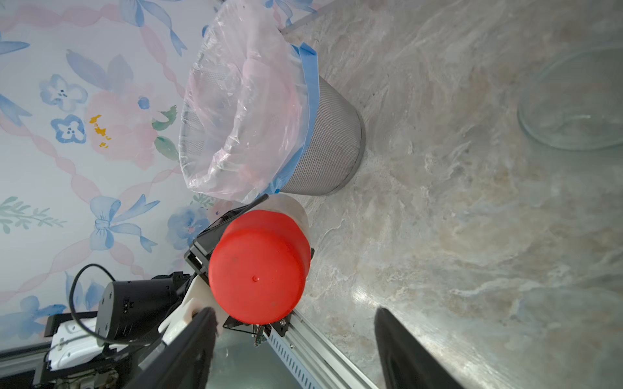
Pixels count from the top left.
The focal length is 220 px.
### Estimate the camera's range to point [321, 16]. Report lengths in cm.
60.4 cm

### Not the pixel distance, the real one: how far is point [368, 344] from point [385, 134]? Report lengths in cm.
36.3 cm

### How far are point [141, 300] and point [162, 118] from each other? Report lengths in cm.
55.1 cm

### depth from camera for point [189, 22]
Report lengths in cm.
63.8 cm

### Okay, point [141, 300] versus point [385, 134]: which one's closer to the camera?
point [141, 300]

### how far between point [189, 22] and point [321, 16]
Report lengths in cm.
38.2 cm

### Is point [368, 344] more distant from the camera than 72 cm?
no

